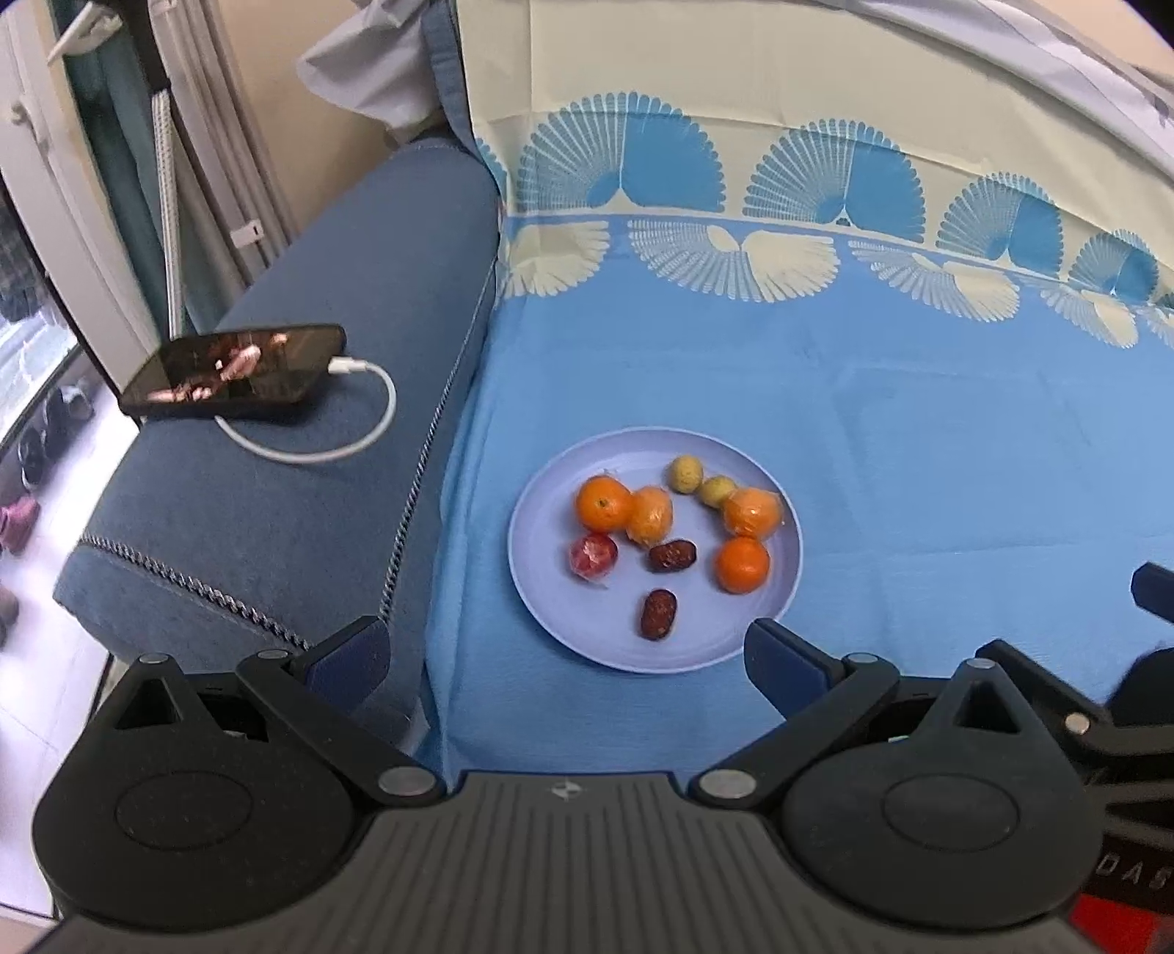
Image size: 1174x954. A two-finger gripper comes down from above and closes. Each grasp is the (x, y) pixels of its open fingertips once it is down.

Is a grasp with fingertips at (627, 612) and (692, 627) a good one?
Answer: Yes

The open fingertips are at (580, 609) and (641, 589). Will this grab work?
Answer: No

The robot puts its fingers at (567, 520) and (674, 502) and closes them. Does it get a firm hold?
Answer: Yes

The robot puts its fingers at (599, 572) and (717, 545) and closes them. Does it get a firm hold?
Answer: No

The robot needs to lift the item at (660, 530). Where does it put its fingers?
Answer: [[559, 542], [681, 522]]

